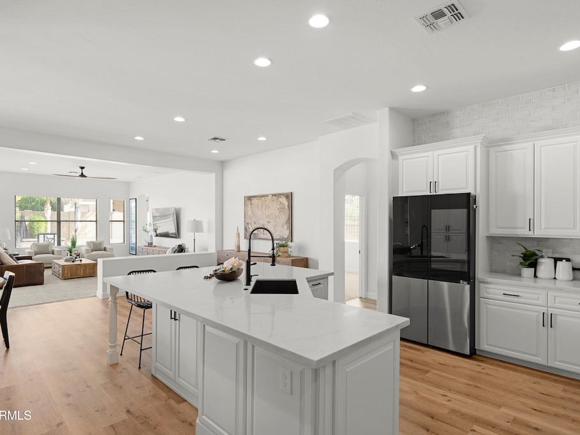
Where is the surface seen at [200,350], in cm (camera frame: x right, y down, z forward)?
(-58, 85, 219)

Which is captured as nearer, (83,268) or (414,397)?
(414,397)

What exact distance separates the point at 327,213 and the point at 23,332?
173 inches

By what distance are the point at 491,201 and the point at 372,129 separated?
1796mm

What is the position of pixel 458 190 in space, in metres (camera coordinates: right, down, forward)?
(1.82, -0.29, 3.72)

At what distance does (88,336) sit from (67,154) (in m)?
3.22

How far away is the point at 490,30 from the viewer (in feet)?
8.28

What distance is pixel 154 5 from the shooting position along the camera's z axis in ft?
7.17

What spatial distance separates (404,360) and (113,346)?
9.57ft

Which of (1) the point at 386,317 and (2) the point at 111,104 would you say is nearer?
(1) the point at 386,317

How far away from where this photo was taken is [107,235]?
11635 millimetres

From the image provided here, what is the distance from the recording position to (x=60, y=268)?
323 inches

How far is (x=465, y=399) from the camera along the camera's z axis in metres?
2.77

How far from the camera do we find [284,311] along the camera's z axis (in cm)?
211

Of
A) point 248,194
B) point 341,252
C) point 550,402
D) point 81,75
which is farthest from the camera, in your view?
point 248,194

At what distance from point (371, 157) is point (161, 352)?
139 inches

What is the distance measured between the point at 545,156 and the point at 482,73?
107 centimetres

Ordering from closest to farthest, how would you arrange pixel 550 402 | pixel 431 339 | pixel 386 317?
pixel 386 317, pixel 550 402, pixel 431 339

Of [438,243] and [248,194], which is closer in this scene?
[438,243]

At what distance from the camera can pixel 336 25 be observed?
245 cm

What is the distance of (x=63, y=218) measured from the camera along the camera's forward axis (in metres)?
10.8

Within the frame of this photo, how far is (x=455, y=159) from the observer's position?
375cm

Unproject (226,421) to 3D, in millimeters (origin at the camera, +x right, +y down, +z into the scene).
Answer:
(-372, 1187, 1990)
